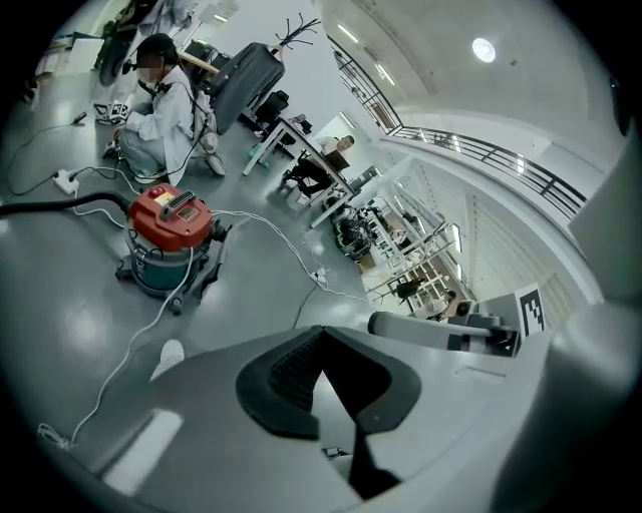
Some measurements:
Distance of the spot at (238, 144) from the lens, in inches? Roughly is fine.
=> Its depth is about 70in.
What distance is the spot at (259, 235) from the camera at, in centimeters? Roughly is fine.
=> Roughly 120cm from the viewpoint.
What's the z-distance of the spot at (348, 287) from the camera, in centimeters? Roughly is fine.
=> The depth is 193cm.
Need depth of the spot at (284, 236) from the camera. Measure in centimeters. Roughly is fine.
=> About 146cm.
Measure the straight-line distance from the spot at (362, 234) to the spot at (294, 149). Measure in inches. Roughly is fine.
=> Close to 109in.
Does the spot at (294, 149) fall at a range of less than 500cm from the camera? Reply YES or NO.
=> YES
